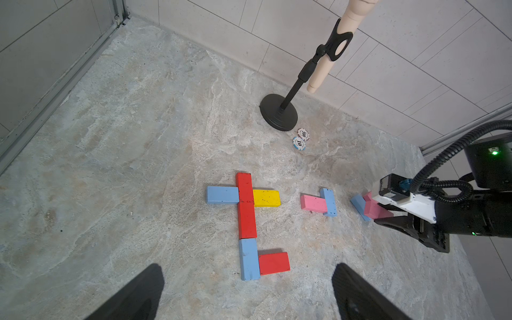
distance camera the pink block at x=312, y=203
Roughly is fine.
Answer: 40 centimetres or so.
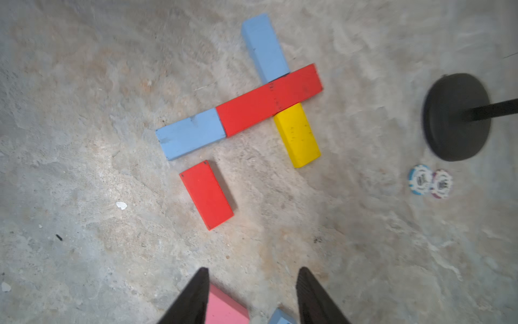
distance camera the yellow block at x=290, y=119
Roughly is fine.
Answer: 20 centimetres or so.
